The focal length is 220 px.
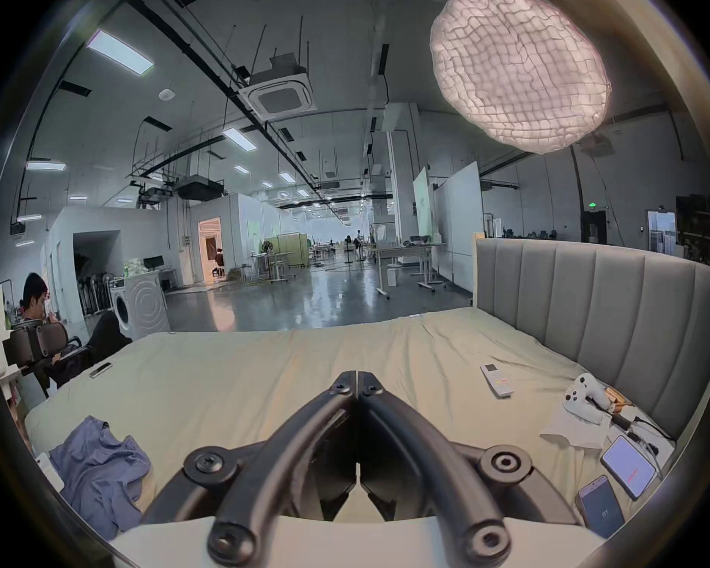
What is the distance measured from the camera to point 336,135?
593.0 cm

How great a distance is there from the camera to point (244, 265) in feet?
20.105

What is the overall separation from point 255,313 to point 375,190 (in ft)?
18.667

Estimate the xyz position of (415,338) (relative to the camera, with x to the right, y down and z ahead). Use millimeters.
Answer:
(230, 209, 783)

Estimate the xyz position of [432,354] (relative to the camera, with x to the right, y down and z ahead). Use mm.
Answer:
(254, 234, 657)

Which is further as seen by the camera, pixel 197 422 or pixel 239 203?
pixel 239 203

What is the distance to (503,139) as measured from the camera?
0.753m

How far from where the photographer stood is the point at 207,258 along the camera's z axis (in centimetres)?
665.4

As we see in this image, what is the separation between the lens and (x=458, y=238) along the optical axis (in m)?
3.049

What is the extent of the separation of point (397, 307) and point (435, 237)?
1.593 meters

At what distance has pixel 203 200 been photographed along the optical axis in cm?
600.8

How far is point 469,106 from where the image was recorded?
726mm

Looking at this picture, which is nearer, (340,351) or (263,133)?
(340,351)

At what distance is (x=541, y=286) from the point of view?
1.778ft

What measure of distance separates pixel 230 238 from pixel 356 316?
5967 millimetres

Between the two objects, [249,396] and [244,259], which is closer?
[249,396]

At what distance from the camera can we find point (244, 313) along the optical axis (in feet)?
10.067

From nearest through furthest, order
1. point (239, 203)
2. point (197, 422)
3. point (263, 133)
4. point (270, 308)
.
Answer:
point (197, 422) < point (270, 308) < point (263, 133) < point (239, 203)

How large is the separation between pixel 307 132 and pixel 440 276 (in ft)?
19.616

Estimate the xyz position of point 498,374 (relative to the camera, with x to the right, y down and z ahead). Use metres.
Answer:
(0.389, 0.247, 0.470)

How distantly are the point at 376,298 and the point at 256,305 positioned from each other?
2.036m

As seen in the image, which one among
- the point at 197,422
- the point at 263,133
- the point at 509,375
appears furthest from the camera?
the point at 263,133

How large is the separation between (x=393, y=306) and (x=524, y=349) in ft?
7.303
